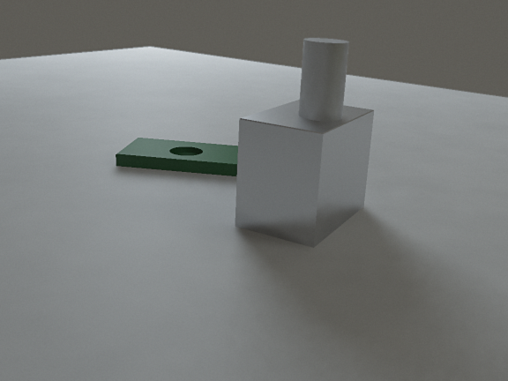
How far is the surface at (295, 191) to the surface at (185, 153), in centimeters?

16.4

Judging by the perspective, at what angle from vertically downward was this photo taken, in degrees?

71

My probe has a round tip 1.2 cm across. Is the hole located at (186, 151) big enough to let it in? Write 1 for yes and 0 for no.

1

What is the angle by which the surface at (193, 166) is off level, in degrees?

89

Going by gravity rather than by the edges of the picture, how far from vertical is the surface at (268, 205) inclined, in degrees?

0

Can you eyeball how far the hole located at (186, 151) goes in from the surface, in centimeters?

0.4

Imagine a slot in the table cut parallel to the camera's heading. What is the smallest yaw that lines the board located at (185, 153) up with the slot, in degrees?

83

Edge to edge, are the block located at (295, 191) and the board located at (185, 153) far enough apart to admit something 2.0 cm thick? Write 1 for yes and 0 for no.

1

